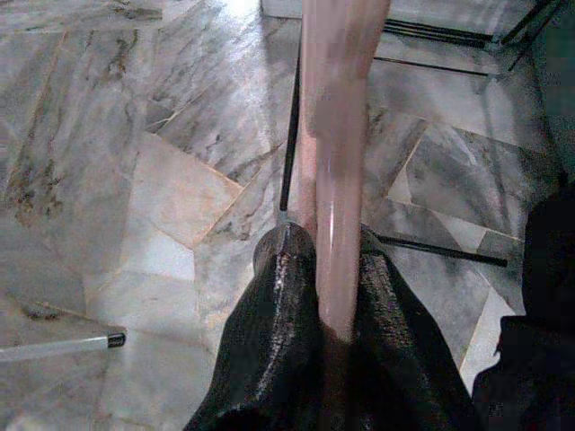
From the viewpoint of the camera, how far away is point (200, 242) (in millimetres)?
826

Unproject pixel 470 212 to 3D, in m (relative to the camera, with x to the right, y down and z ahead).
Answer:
(0.446, 0.003, 0.893)

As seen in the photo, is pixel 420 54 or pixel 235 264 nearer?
pixel 235 264

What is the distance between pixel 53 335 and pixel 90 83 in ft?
2.28

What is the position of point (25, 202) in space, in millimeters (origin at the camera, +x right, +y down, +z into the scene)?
(-613, -20, 854)

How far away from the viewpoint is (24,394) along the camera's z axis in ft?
2.21

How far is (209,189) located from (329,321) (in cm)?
85.7

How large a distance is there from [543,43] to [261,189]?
892 millimetres

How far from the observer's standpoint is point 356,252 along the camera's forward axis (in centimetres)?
6.3

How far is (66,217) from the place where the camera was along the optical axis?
841 millimetres

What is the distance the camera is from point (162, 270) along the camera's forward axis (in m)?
0.79

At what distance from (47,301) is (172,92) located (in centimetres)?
61.7

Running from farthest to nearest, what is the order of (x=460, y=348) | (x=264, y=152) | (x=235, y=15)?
(x=235, y=15), (x=264, y=152), (x=460, y=348)

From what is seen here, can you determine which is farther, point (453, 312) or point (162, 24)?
point (162, 24)

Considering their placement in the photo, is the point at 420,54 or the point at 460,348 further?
the point at 420,54

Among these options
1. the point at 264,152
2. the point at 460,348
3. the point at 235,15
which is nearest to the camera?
the point at 460,348

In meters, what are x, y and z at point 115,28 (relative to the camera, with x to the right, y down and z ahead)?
(-0.548, -0.582, 1.161)

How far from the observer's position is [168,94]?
3.388ft

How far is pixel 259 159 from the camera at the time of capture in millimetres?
940

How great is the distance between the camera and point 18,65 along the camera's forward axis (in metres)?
1.06

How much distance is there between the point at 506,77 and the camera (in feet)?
3.69

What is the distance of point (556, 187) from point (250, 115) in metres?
0.82

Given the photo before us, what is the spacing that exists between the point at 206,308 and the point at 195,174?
335 mm
